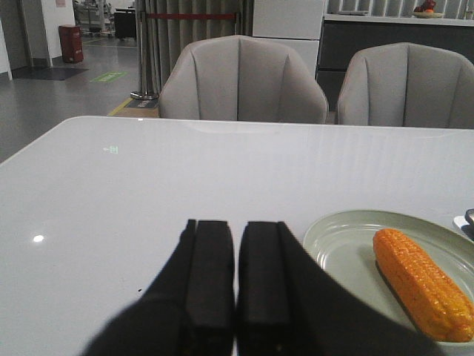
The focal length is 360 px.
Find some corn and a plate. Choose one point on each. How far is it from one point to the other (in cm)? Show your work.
Corn: at (438, 307), depth ~ 29.1 cm
Plate: at (338, 240), depth ~ 41.8 cm
Difference across the image ~ 5.1 cm
Depth difference = 41.8 - 29.1 = 12.7 cm
Distance = sqrt(difference across the image**2 + depth difference**2) = sqrt(5.1**2 + 12.7**2) = 13.7 cm
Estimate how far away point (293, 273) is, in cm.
8.3
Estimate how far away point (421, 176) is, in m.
0.619
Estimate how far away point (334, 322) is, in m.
0.066
